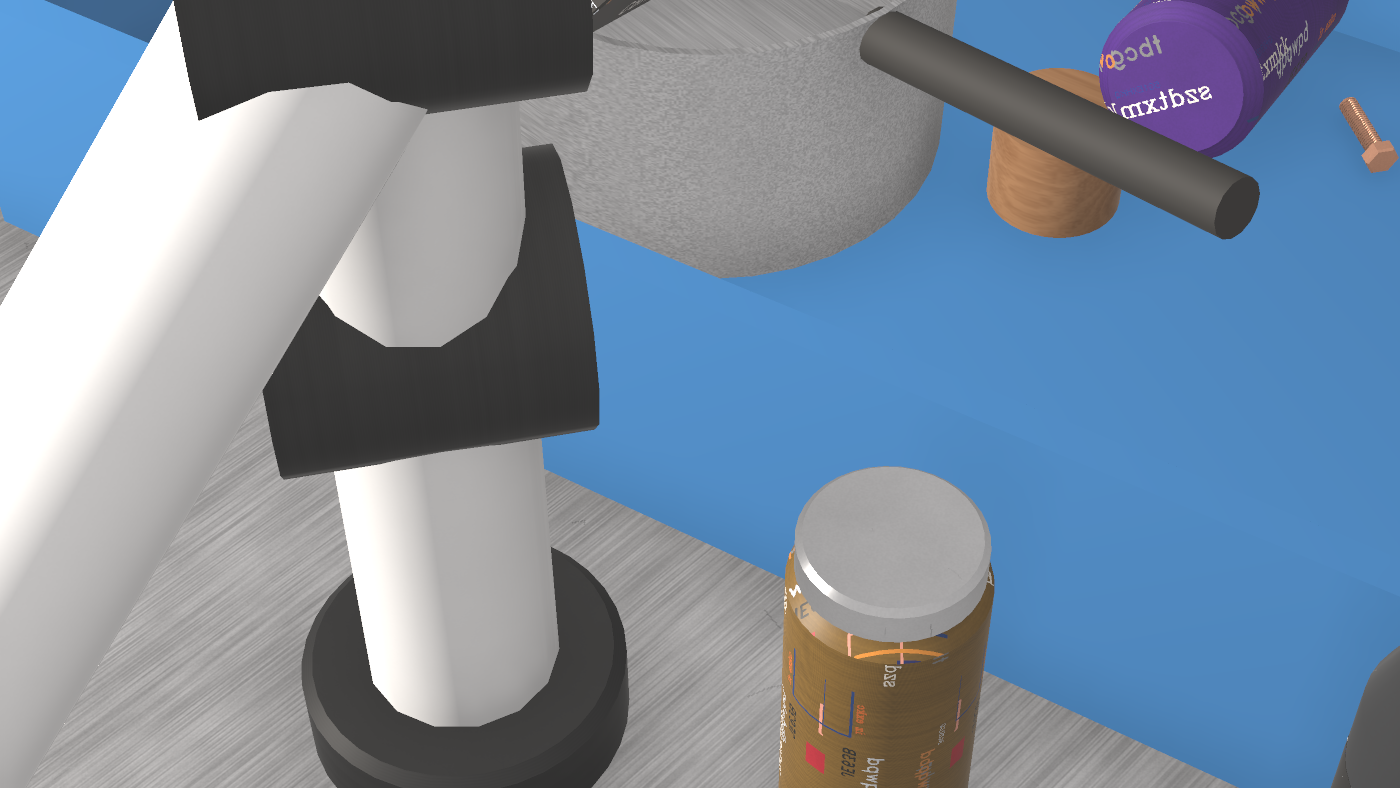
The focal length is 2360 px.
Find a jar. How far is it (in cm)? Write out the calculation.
Location: (884, 633)
Edge pixels: (784, 625), (988, 631)
Span in pixels = √((988 − 784)² + (631 − 625)²) = 204 px
Actual span ≈ 5.9 cm
Depth = focal length × actual span / span in pixels = 2360 × 5.9 / 204 = 68.3 cm
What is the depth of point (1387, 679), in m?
0.618
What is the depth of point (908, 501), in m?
0.681
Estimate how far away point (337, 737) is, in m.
0.748
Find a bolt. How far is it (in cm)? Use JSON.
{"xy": [1368, 137], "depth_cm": 97.2}
